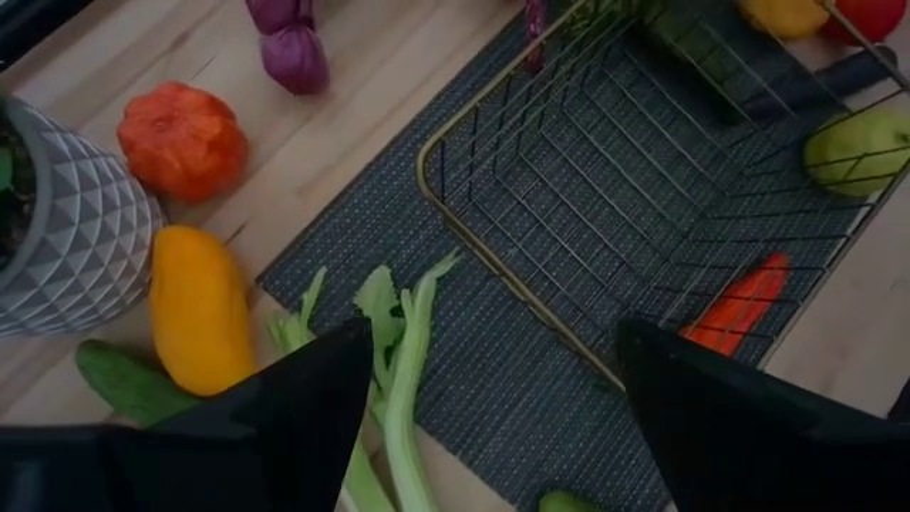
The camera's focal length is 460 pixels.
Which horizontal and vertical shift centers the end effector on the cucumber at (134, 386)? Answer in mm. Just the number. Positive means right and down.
(-219, +121)
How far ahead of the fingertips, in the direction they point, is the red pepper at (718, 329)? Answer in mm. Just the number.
222
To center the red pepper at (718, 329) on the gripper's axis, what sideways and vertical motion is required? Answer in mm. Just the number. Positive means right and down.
(+193, +117)
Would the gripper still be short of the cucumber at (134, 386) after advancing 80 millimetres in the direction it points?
Yes
